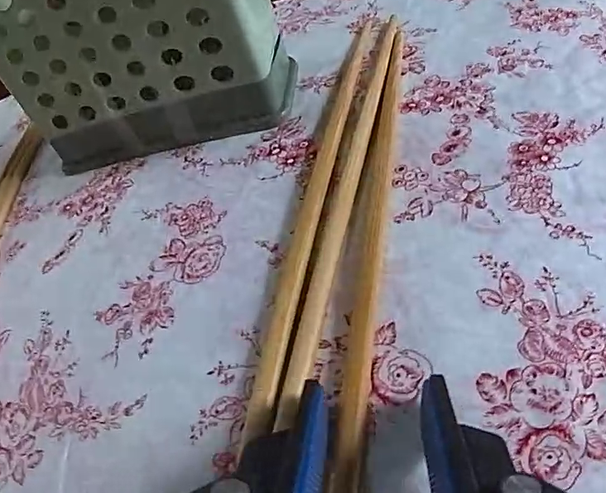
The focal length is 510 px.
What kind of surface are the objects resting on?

They are on a pale tablecloth printed with red flowers.

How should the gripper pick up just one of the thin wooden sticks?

Pinch it gently across its width.

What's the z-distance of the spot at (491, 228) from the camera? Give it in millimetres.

153

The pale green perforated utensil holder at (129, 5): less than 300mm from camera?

yes

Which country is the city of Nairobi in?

Kenya

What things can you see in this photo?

There are several wooden chopsticks, a pale green container with holes, a floral tablecloth and the gripper's dark jaws with blue on them.

